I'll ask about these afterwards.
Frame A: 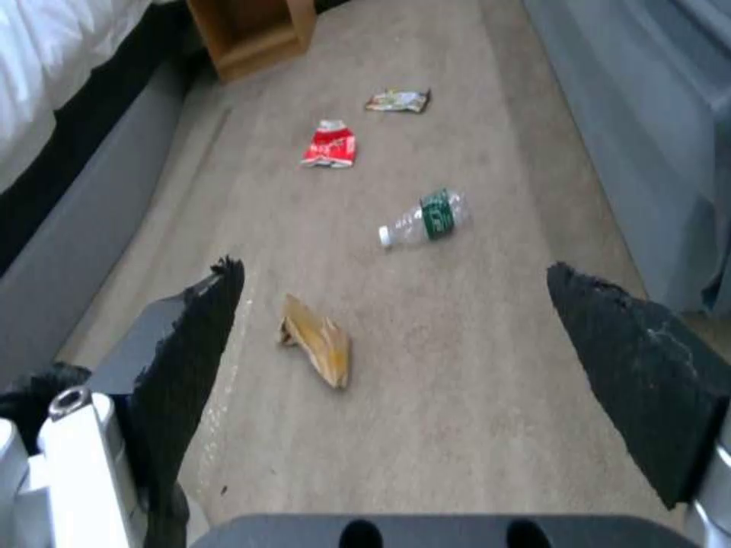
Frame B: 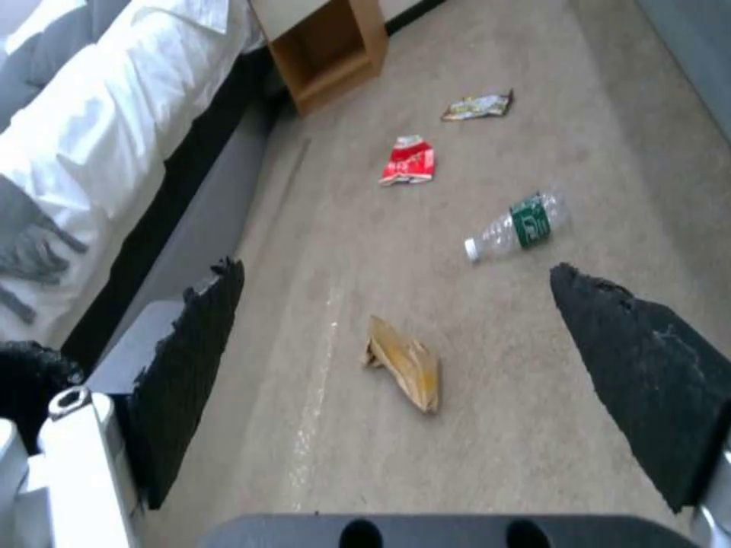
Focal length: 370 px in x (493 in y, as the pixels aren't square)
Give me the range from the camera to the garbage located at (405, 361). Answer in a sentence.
The camera is separated from the garbage located at (405, 361) by 614 millimetres.
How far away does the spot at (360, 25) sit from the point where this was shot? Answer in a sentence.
Measured from the camera, the spot at (360, 25) is 1446 millimetres away.
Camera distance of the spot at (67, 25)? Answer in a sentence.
The spot at (67, 25) lies at roughly 1530 millimetres from the camera.
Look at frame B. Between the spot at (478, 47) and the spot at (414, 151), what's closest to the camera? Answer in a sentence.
For the spot at (478, 47) versus the spot at (414, 151), closer to the camera is the spot at (414, 151).
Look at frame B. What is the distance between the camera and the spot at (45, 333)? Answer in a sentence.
The camera sees the spot at (45, 333) at a depth of 719 millimetres.
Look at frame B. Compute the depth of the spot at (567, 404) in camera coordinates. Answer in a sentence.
From where the picture was taken, the spot at (567, 404) is about 497 millimetres away.
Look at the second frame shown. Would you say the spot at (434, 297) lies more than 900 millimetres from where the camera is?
No
